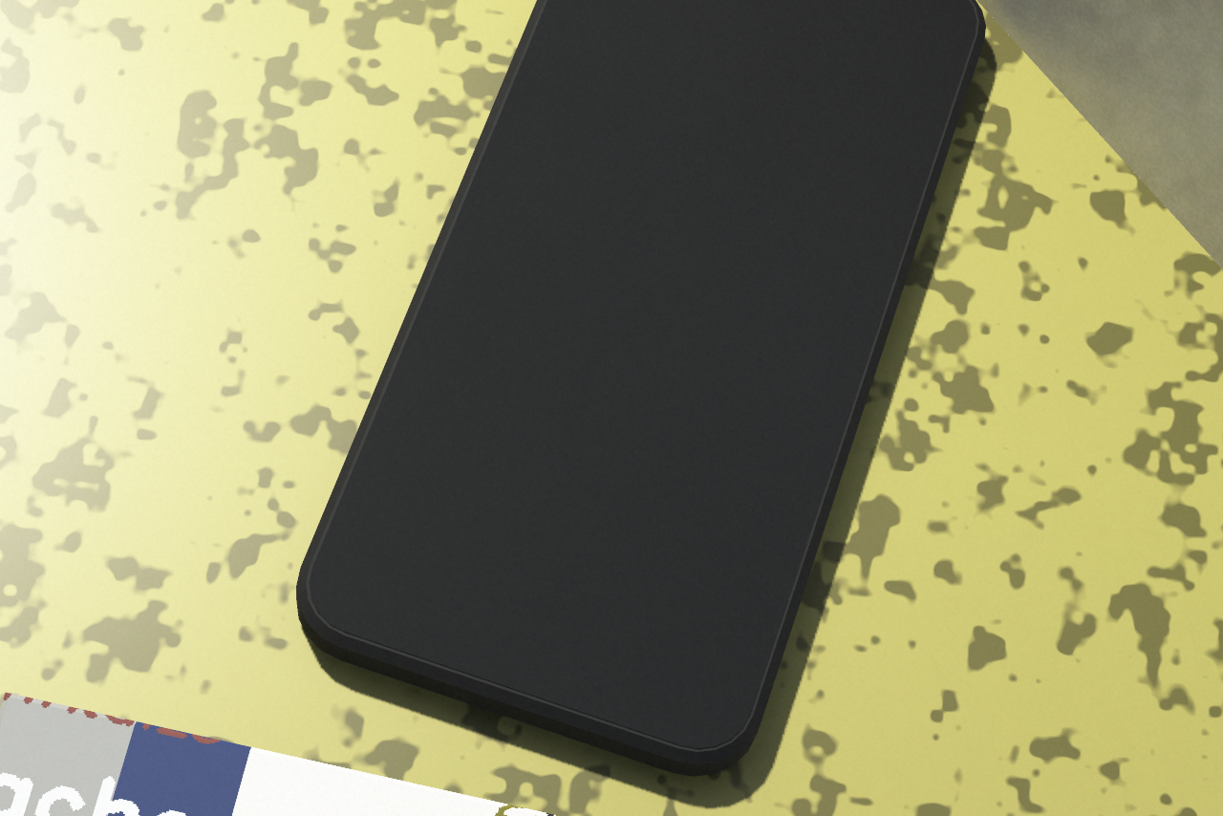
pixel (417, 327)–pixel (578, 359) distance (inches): 1.0
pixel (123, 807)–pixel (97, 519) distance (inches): 5.2
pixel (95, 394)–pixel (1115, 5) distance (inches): 7.1
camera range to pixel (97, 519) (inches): 19.3
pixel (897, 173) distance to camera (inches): 20.6
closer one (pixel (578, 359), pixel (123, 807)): pixel (123, 807)
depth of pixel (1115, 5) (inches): 20.3
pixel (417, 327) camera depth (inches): 19.8
